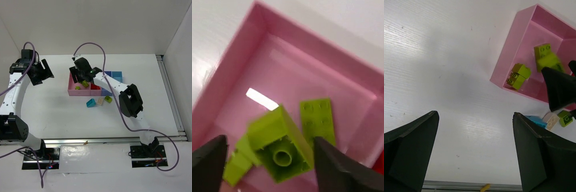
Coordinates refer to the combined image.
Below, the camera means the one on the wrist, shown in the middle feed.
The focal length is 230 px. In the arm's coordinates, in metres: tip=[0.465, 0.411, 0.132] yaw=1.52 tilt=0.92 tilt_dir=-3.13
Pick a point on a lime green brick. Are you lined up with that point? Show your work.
Lime green brick: pixel (281, 148)
Going straight down, the gripper lands at: (272, 139)
Error right in the picture ≈ 0.006 m
Error up in the picture ≈ -0.007 m
Picture right, in the arm's axes = (cos(yaw), sin(yaw)) = (cos(1.52), sin(1.52)) = (0.051, 0.999)
Picture up, in the arm's axes = (-sin(yaw), cos(yaw)) = (-0.999, 0.051)
Move = error right · picture right + error up · picture up = 0.006 · (0.051, 0.999) + (-0.007) · (-0.999, 0.051) = (0.007, 0.006) m
Goal = tip + move = (0.465, 0.411) + (0.007, 0.006) = (0.472, 0.417) m
Length of the move = √(0.007² + 0.006²) = 0.009 m
Lined up (within 0.02 m)? 0.009 < 0.02, so yes
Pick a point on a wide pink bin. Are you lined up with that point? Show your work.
Wide pink bin: pixel (232, 74)
Going straight down, the gripper lands at: (272, 139)
Error right in the picture ≈ -0.048 m
Error up in the picture ≈ 0.061 m
Picture right, in the arm's axes = (cos(yaw), sin(yaw)) = (cos(1.52), sin(1.52)) = (0.051, 0.999)
Picture up, in the arm's axes = (-sin(yaw), cos(yaw)) = (-0.999, 0.051)
Move = error right · picture right + error up · picture up = -0.048 · (0.051, 0.999) + 0.061 · (-0.999, 0.051) = (-0.063, -0.045) m
Goal = tip + move = (0.465, 0.411) + (-0.063, -0.045) = (0.402, 0.366) m
Length of the move = √((-0.063)² + (-0.045)²) = 0.077 m
Lined up (within 0.02 m)? 0.077 ≥ 0.02, so no
